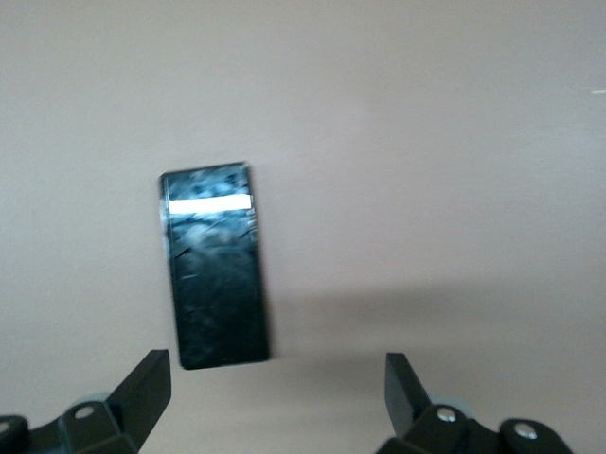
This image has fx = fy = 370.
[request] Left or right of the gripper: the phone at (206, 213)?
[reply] Pretty sure it's left.
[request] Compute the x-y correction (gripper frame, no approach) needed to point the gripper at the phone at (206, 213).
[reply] Move 2.5 in left and 2.2 in up.
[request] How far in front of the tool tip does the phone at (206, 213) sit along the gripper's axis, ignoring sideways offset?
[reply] Roughly 5.1 in ahead of the tips.
